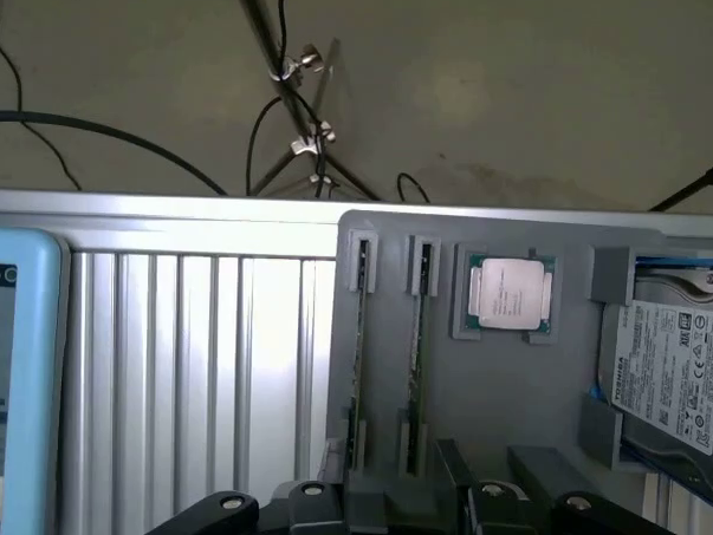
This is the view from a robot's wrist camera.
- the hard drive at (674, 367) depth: 22 cm
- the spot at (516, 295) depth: 28 cm
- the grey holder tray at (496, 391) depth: 29 cm
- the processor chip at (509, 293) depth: 28 cm
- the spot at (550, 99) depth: 116 cm
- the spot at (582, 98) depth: 116 cm
